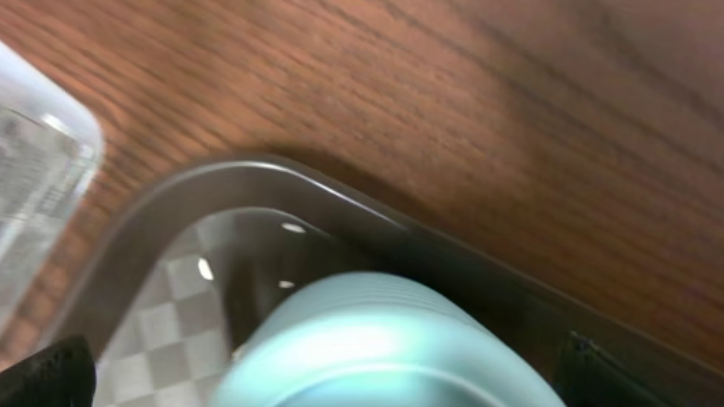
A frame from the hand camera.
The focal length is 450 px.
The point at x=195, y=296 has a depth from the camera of 140 millimetres.
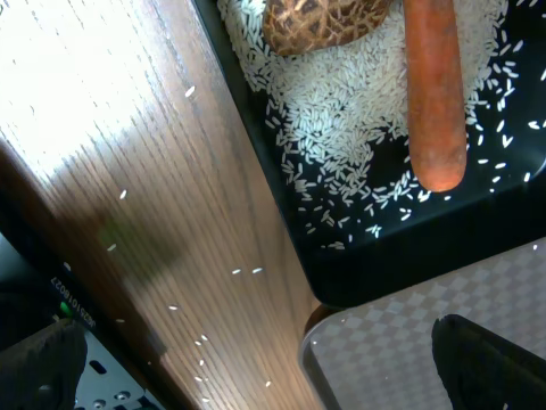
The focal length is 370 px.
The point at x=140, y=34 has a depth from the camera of 172 millimetres.
